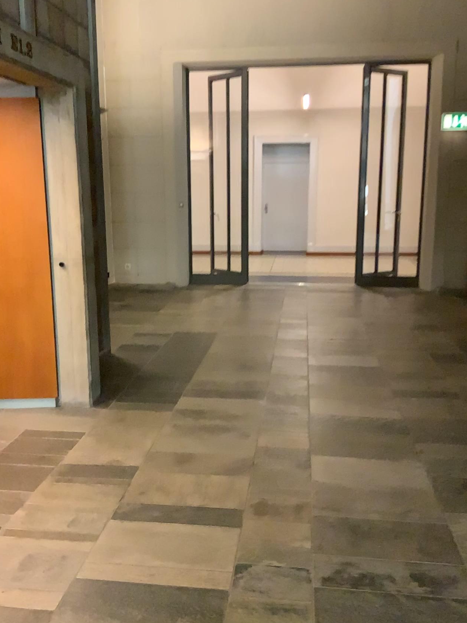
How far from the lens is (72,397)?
403cm

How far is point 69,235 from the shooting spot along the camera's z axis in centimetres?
380

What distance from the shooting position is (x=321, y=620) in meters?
2.07

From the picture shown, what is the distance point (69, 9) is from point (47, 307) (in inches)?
88.2

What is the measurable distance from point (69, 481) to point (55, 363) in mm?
1176

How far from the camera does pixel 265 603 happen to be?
2.14 m

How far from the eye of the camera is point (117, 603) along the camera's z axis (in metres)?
2.15

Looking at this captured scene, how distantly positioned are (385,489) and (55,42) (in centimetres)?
344

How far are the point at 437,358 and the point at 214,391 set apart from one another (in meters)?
1.95

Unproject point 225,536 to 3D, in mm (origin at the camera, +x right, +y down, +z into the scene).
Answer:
(-32, 949, 2541)

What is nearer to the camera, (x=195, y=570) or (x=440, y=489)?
(x=195, y=570)

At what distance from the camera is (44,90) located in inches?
141

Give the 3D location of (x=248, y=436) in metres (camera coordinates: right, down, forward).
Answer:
(0.09, 0.74, 3.54)

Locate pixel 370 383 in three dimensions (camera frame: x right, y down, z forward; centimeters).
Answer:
(101, 52, 438)

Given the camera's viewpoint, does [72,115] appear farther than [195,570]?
Yes

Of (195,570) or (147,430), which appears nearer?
(195,570)

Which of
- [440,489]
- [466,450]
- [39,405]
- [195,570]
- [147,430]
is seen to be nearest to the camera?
[195,570]

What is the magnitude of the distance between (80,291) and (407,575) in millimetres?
2585

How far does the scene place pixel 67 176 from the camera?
12.2 ft

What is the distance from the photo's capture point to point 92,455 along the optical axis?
3.30 meters

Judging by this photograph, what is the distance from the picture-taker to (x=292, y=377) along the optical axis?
4536mm

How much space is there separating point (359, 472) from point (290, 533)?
2.20ft

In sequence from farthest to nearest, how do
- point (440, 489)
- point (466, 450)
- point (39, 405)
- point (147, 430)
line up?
point (39, 405) → point (147, 430) → point (466, 450) → point (440, 489)
